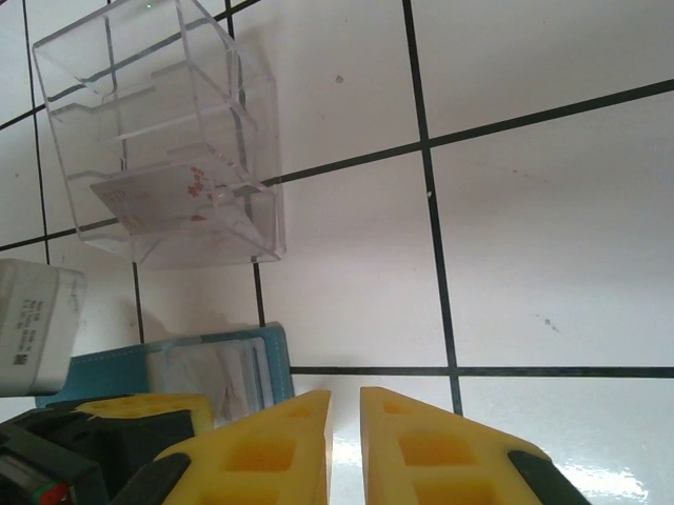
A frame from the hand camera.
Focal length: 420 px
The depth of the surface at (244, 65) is 22.6 centimetres.
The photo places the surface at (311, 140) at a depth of 20.9 centimetres.
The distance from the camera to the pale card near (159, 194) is 20.7 centimetres.
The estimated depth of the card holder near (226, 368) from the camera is 23.3 centimetres.
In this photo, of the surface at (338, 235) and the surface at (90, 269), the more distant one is the surface at (90, 269).
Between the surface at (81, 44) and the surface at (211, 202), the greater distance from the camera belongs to the surface at (81, 44).
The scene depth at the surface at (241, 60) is 22.7 centimetres.
